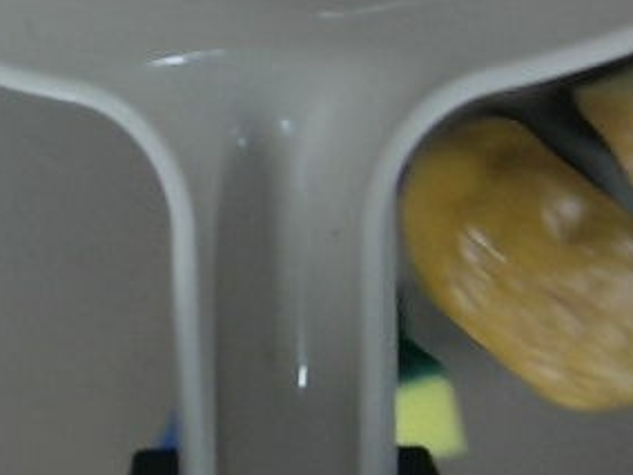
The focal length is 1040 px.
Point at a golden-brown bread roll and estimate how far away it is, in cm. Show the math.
Pixel: (544, 270)
Endpoints: (484, 345), (607, 197)
Span in the image = sqrt((607 - 484)^2 + (345 - 197)^2) = 192 px
True span ≈ 5.0 cm
Depth = focal length * true span / span in the image = 1040 * 5.0 / 192 = 27.1 cm
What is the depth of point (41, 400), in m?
0.335
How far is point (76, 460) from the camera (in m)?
0.342
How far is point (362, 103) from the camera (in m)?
0.152
